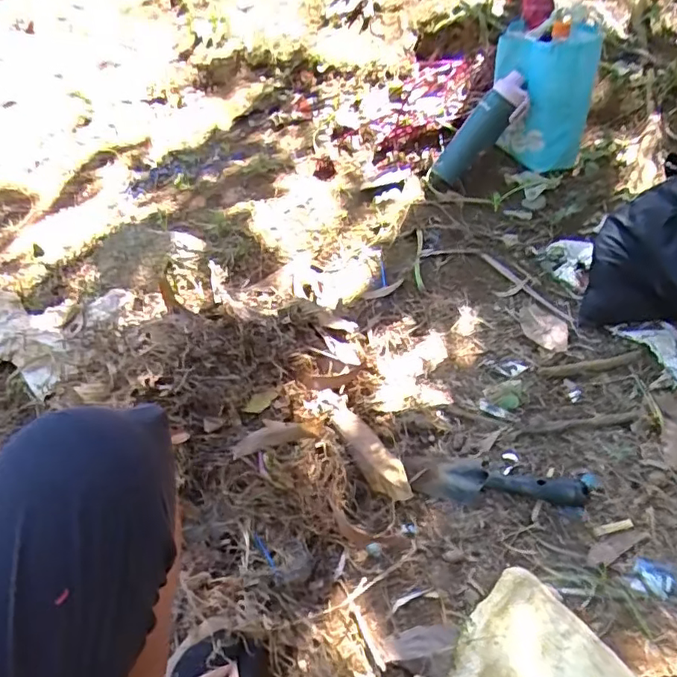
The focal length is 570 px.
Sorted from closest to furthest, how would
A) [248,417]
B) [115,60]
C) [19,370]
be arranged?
[248,417] < [19,370] < [115,60]

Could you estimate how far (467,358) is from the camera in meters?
0.901

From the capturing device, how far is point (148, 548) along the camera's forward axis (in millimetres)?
337

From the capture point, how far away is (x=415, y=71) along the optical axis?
1435mm

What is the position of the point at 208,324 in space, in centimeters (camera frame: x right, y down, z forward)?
(-17.6, -1.9, 77.9)

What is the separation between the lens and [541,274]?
100.2 cm

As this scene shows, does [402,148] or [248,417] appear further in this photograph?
[402,148]

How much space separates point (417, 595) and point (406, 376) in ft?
1.042

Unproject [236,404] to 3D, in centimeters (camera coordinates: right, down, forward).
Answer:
(-12.5, 8.1, 70.9)

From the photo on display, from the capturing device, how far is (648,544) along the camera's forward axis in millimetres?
691

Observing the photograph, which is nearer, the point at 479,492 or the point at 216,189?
the point at 479,492

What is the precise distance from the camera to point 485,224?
1.087 m

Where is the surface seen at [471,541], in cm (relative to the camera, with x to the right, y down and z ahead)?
(16.5, 25.2, 71.3)

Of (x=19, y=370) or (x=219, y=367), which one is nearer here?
(x=219, y=367)

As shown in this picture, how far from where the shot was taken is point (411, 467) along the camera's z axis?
78.3cm

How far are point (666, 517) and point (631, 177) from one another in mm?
687

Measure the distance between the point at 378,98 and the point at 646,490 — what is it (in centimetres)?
103.0

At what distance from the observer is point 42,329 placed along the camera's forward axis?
964 millimetres

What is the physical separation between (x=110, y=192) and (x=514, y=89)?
0.896m

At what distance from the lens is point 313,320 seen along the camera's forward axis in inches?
33.37

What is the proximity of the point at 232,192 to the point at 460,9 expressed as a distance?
74.5cm

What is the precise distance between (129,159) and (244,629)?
3.695 feet

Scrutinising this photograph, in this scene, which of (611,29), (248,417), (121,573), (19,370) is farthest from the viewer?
(611,29)
